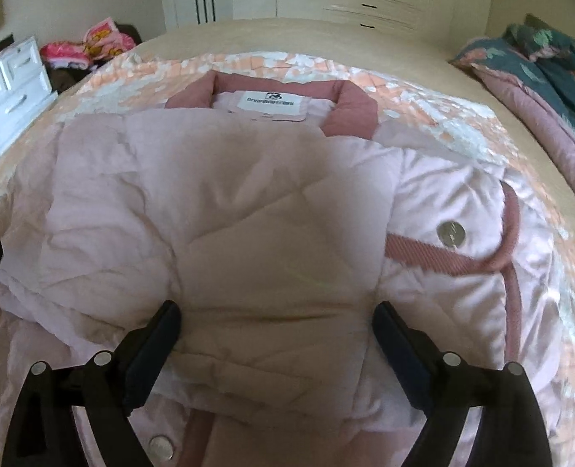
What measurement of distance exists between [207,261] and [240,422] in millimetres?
78

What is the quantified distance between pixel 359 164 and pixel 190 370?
0.401ft

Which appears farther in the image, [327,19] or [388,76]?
[327,19]

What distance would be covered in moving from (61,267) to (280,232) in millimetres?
107

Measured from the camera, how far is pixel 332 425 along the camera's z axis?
89 millimetres

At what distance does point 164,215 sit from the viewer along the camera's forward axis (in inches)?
4.16

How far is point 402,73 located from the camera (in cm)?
48.8

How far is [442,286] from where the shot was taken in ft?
0.311

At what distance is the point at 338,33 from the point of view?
766 millimetres

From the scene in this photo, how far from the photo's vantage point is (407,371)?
0.072 meters

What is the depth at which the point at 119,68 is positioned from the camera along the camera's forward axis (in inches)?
15.71

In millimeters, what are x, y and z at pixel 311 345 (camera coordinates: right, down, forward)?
(9, 43, 92)

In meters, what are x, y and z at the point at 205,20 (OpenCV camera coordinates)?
(-0.904, -2.445, 2.090)

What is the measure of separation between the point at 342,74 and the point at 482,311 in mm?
431

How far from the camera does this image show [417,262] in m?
0.105

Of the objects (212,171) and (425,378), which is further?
(212,171)

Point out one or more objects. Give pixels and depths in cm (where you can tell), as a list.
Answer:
- pink coat (258,211): 11.0 cm
- dark floral quilt (552,64)
- metal snap (452,235): 10.3 cm

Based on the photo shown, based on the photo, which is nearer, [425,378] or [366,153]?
[425,378]
